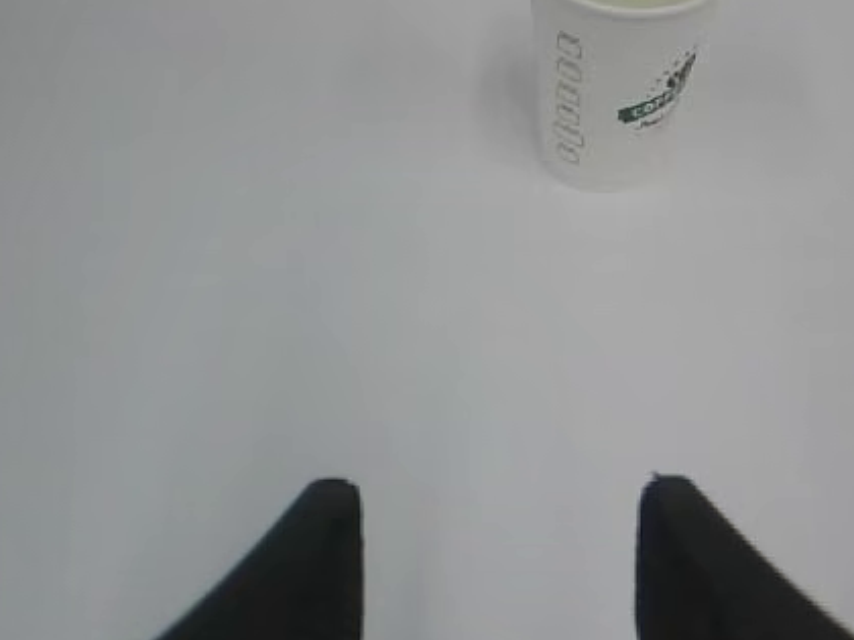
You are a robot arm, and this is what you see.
(1) How do I reposition the tool tip sideways and up or down so it's aimed at the paper cup? Give it in centimeters. Roughly is fine.
Solution: right: 5 and up: 3
(2) How far forward must the end effector still travel before its fingertips draw level with the paper cup? Give it in centimeters. Roughly is fine. Just the number.
Solution: 31
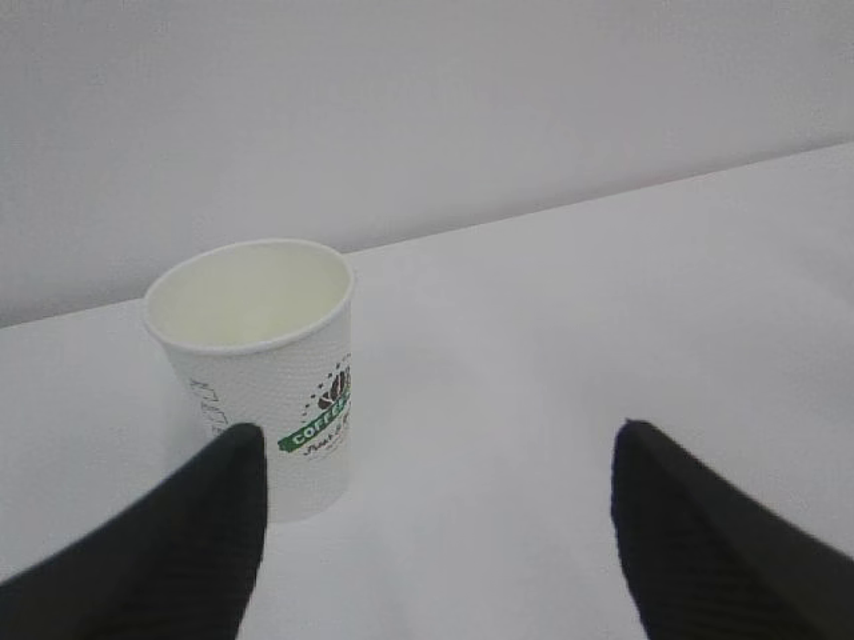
(3) How far forward must the end effector still travel before its fingertips draw level with the cup? Give it in centimeters. Roughly is fine. Just the number.
Solution: 13
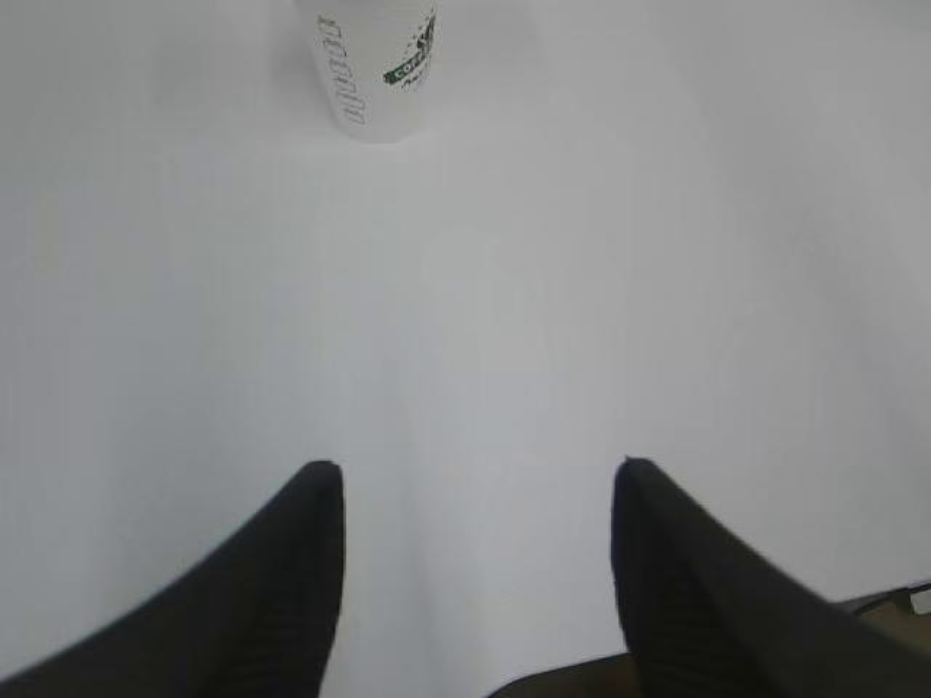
(4) How far forward must the end effector still travel before its fingertips draw level with the paper cup at pixel (376, 73)? Give it in centimeters. Roughly is fine. Just the number.
Solution: 30
